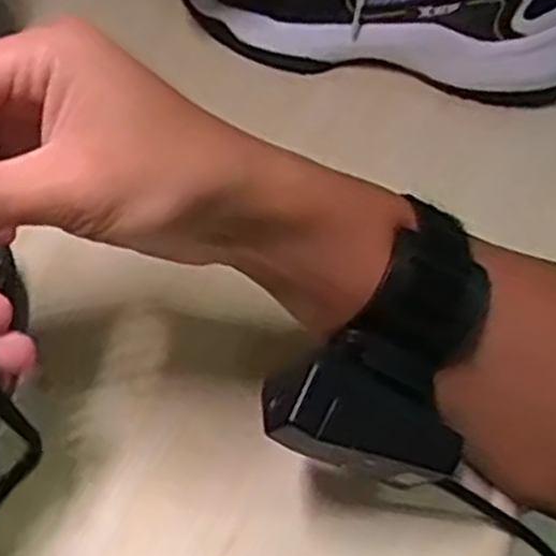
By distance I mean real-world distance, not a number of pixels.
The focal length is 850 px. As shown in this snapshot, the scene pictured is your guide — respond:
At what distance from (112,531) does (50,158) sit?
0.534 feet

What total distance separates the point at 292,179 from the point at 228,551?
0.151m

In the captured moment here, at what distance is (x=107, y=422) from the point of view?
371 millimetres

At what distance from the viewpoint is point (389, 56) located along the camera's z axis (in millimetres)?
521

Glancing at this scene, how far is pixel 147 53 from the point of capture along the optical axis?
1.944ft

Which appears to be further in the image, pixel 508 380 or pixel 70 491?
pixel 70 491

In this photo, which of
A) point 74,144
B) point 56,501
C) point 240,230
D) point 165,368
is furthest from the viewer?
point 165,368

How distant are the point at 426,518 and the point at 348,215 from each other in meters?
0.133

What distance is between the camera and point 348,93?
0.552m

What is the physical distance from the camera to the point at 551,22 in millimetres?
481

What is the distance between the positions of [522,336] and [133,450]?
0.536 ft

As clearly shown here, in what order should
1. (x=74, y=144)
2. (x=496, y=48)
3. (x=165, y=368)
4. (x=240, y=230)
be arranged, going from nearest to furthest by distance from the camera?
(x=74, y=144), (x=240, y=230), (x=165, y=368), (x=496, y=48)

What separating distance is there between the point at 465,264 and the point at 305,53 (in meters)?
0.263

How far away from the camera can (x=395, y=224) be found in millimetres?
308

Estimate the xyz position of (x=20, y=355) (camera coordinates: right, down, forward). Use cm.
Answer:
(-8.6, 2.6, 27.7)

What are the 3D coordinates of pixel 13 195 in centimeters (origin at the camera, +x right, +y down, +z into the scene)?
(-8.2, -2.5, 25.7)

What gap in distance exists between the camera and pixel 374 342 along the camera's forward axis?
1.037 ft

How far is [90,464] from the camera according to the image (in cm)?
35.8

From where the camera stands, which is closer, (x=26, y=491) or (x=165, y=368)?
(x=26, y=491)

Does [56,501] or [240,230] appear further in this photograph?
[56,501]

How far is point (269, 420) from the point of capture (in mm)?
302

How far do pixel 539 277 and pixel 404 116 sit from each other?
0.239 m

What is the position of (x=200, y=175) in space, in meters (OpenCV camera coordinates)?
(-0.026, -0.033, 0.274)
